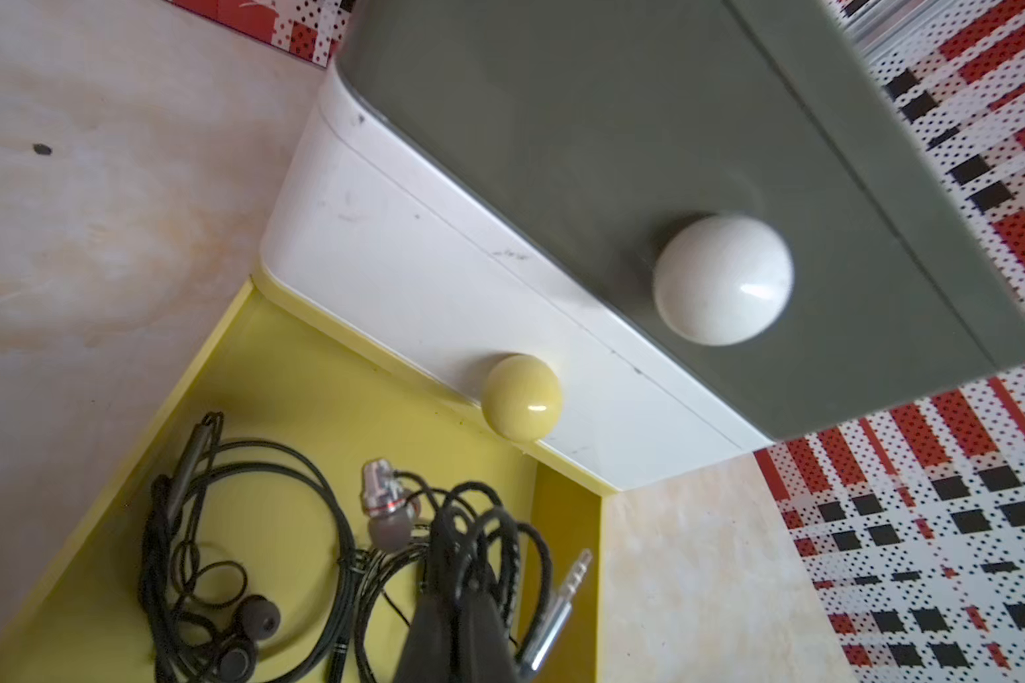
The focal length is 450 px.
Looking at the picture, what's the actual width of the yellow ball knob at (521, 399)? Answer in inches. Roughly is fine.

about 1 inch

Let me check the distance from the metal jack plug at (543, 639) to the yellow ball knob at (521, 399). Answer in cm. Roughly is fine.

about 7 centimetres

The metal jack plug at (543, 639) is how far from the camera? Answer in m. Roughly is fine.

about 0.10 metres

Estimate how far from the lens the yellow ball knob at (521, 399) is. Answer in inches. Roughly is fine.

about 6 inches

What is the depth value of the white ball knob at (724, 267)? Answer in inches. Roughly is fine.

about 4 inches

